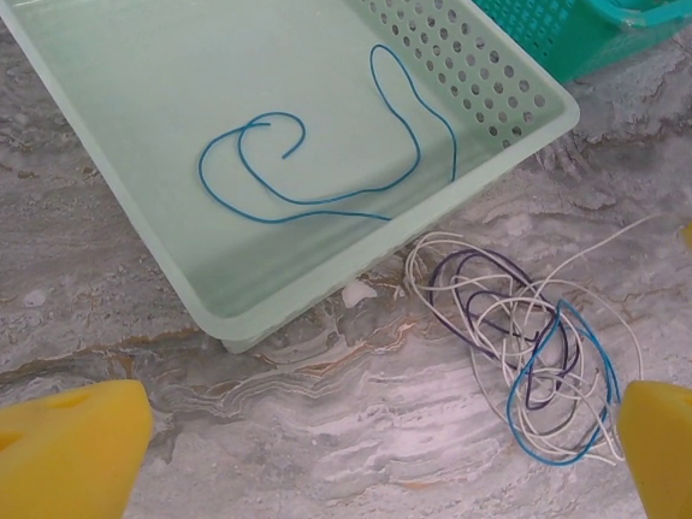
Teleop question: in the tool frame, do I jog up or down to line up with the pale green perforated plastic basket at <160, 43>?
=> You'd move up.
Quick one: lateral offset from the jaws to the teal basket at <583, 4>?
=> Best guess: 13.9 cm to the right.
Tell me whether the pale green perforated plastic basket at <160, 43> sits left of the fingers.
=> yes
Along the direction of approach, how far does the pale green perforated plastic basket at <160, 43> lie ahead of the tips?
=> Looks like 30.7 cm.
